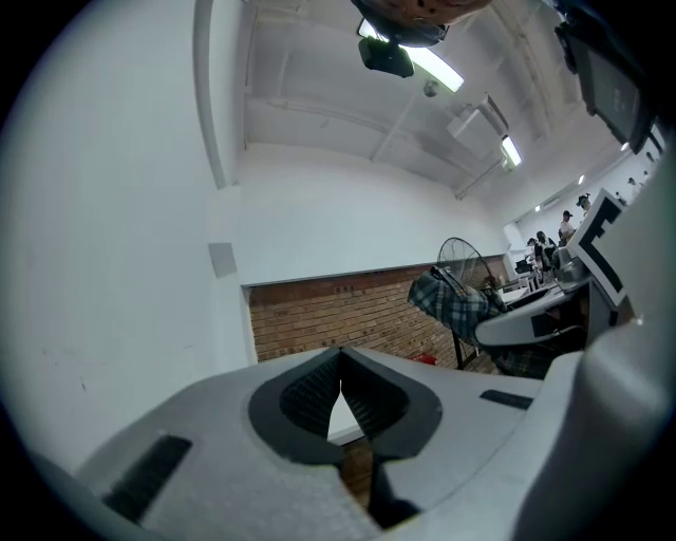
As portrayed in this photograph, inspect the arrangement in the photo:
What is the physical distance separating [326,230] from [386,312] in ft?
3.116

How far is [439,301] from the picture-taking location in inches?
6.68

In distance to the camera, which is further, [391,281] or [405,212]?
[405,212]

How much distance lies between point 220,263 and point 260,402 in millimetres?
1116

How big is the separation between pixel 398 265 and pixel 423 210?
119.4cm

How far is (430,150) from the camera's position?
6.941 ft

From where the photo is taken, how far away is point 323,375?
0.084m

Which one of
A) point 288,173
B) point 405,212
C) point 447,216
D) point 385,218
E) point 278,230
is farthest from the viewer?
point 447,216

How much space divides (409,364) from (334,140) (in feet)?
7.960

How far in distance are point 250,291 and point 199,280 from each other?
49.3 cm

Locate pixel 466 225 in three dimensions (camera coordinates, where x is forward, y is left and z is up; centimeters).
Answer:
(259.1, -251.3, 88.7)

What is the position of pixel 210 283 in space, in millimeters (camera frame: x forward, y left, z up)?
(813, 777, -81)

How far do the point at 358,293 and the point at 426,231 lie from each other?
1310mm

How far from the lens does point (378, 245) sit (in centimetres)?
153.7

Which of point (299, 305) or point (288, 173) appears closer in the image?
point (299, 305)

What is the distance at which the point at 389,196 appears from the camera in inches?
75.60

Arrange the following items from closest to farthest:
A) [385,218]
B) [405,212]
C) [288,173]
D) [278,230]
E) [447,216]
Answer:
[278,230]
[288,173]
[385,218]
[405,212]
[447,216]

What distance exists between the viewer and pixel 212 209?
887mm

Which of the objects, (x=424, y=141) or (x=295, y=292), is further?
(x=424, y=141)

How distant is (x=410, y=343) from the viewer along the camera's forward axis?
144.9 centimetres

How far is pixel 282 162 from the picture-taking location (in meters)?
1.516

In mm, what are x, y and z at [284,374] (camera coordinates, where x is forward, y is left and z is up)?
(70, 27, -53)

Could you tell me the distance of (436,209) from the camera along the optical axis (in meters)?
2.299
